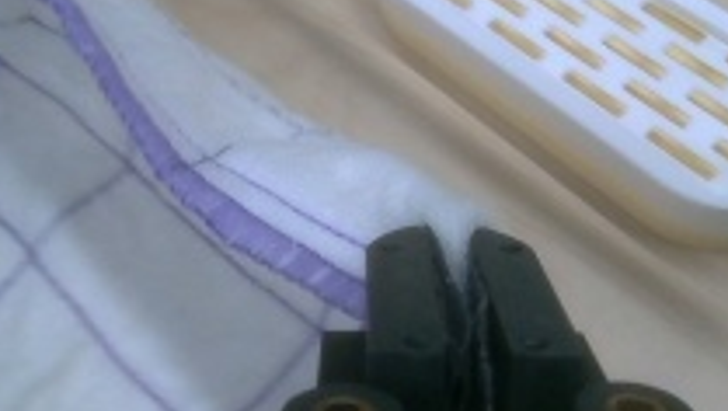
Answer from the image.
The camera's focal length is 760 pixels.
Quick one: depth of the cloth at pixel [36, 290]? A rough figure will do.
242 mm
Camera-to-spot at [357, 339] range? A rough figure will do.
88 mm
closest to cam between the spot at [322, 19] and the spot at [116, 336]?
The spot at [116, 336]
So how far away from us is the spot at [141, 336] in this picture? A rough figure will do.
228 mm
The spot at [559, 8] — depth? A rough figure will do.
245 mm
